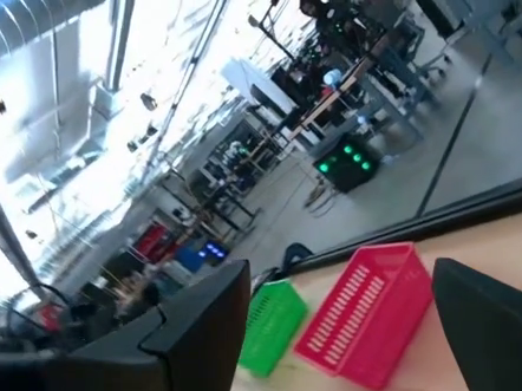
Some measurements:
- the red basket at (363, 337) sideways distance from gripper: right by 0.037 m
- remaining fingertip advance to the red basket at (363, 337): 0.190 m
- the red basket at (363, 337) above/below tool axis (wrist cam): down by 0.175 m
